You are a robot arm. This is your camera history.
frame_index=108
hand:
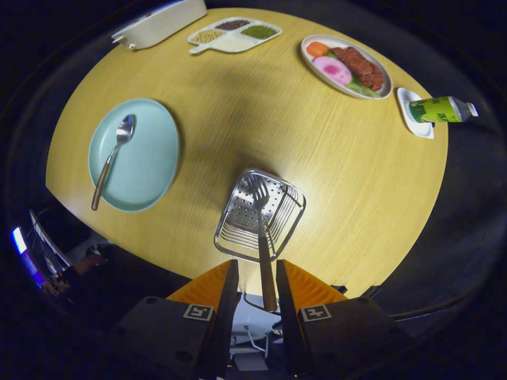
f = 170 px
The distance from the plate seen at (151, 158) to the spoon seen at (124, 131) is 0.085 meters.
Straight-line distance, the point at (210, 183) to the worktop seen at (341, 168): 0.214 meters.
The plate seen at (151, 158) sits 0.243 meters from the camera.
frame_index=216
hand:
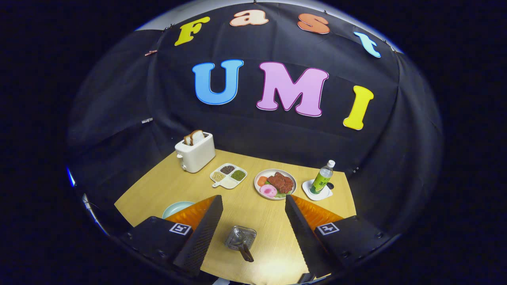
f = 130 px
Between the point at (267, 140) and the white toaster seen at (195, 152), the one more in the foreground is the white toaster seen at (195, 152).
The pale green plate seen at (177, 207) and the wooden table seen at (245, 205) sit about 0.291 meters from each other.
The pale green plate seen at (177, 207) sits 0.401 meters from the camera.
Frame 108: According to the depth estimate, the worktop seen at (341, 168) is 0.258 meters from the camera.
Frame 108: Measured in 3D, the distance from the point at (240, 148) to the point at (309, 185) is 0.125 meters.
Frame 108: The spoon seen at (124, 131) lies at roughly 0.219 meters from the camera.
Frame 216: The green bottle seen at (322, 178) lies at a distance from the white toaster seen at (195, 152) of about 0.592 meters.
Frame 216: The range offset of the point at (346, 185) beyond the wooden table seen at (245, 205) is 0.102 meters.
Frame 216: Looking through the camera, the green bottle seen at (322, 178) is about 0.469 meters away.
